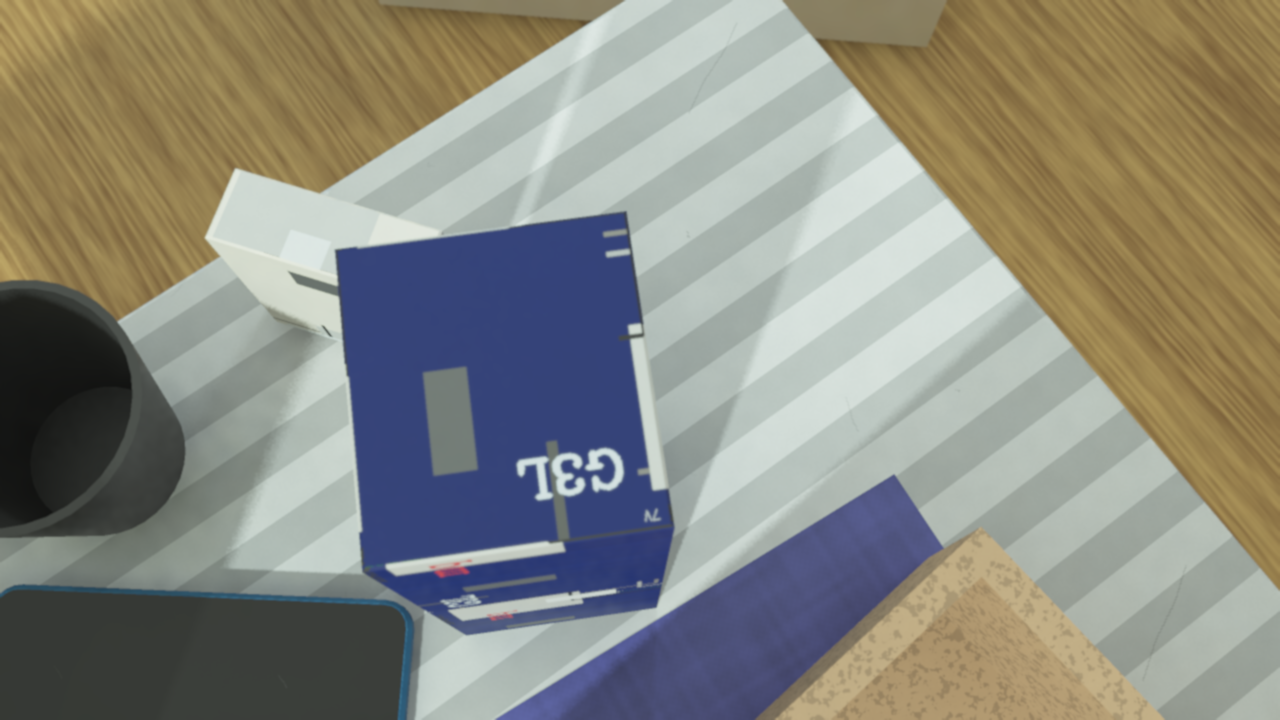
Tell me the distance from the viewpoint to the box at (x=505, y=423). Answer in a sentence.
The camera sees the box at (x=505, y=423) at a depth of 29.4 centimeters.

How far into the scene is pixel (x=909, y=708), counting from the camera? Answer in a sentence.
Pixel (x=909, y=708) has a depth from the camera of 46.2 centimeters.

Work out how far pixel (x=590, y=613) is from the camera's viewpoint. Answer in a sentence.
Pixel (x=590, y=613) is at a depth of 45.6 centimeters.

Let me check the distance from the cup at (x=78, y=419) to the box at (x=505, y=423). Answer in a sentence.
The actual distance between the cup at (x=78, y=419) and the box at (x=505, y=423) is close to 26.3 centimeters.

